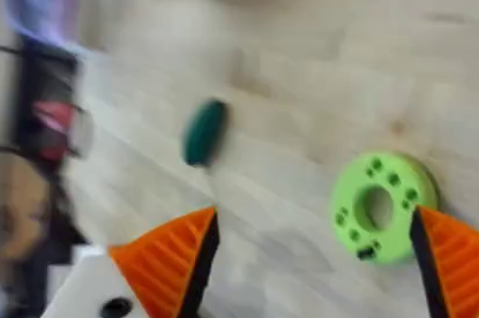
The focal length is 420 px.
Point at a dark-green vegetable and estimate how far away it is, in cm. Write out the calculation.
Pixel: (204, 130)
Edges: (192, 165), (217, 99)
Apparent size = √((217 − 192)² + (165 − 99)²) = 71 px
Physical size ≈ 8.4 cm
Distance from the camera = focal length × physical size / apparent size = 420 × 8.4 / 71 = 49.7 cm
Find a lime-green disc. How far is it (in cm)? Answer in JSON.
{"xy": [380, 206], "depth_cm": 34.6}
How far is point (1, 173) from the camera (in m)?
1.891
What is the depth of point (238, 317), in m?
0.479
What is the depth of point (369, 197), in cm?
35.2
